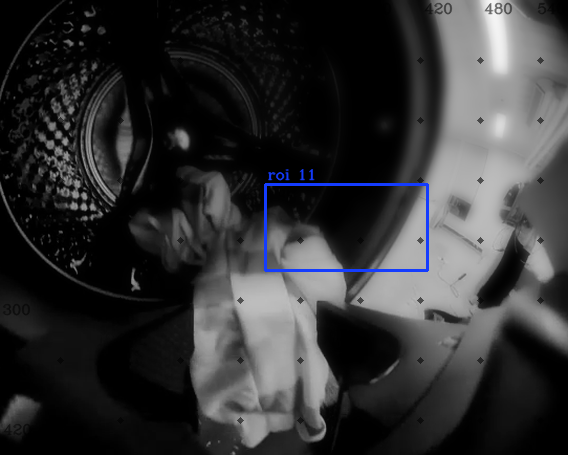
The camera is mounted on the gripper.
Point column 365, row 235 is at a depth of sixteen centimetres.
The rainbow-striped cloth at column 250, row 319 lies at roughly eleven centimetres from the camera.
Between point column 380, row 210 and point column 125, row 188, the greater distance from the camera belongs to point column 125, row 188.
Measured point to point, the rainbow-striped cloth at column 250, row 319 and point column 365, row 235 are fourteen centimetres apart.
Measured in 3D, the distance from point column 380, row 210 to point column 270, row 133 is thirty-nine centimetres.
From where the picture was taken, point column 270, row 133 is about forty-two centimetres away.
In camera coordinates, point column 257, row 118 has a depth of forty-two centimetres.
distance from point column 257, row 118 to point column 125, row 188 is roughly forty-three centimetres
